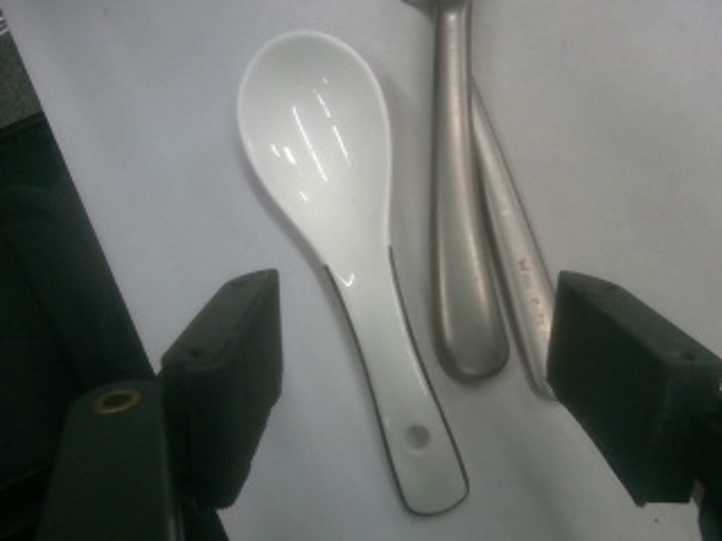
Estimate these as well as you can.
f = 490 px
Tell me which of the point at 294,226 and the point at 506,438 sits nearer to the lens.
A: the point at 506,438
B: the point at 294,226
A
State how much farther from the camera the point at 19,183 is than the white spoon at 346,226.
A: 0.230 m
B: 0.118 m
B
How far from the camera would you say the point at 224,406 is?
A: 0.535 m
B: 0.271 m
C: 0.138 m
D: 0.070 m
D
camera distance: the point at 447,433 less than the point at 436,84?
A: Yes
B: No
A
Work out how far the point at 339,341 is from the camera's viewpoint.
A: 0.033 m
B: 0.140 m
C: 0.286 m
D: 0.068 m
B
